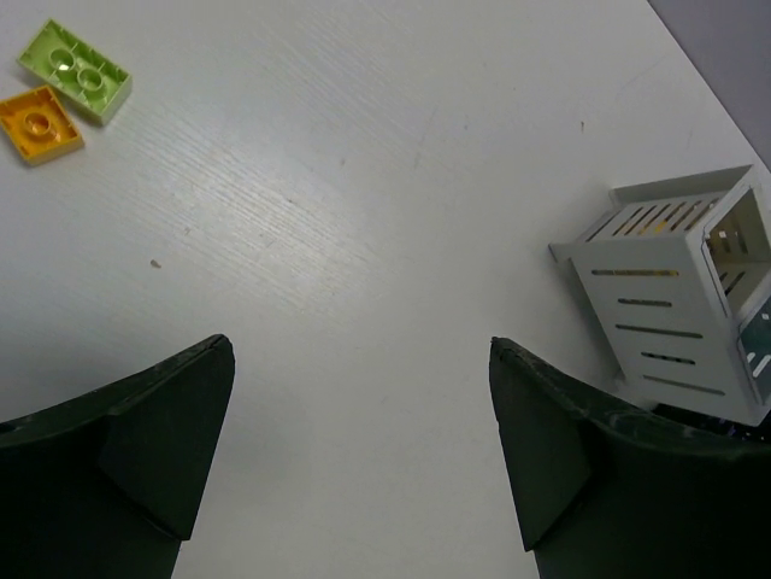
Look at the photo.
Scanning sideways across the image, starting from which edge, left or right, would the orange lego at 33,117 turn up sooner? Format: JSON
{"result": "left"}
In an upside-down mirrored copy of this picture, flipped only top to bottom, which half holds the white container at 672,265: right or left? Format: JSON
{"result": "right"}
